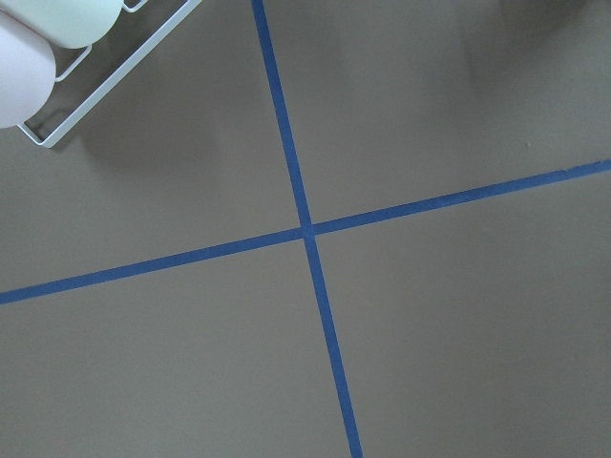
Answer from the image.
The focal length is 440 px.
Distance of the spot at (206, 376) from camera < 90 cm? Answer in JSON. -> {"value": true}
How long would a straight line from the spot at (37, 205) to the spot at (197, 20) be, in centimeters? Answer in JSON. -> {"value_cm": 21.5}
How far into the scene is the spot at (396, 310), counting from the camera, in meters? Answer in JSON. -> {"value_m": 0.391}
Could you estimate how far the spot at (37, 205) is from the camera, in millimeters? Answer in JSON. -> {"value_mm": 389}
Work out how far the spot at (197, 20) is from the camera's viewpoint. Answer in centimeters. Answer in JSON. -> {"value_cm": 39.0}
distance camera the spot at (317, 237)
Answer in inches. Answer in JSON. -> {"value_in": 15.4}
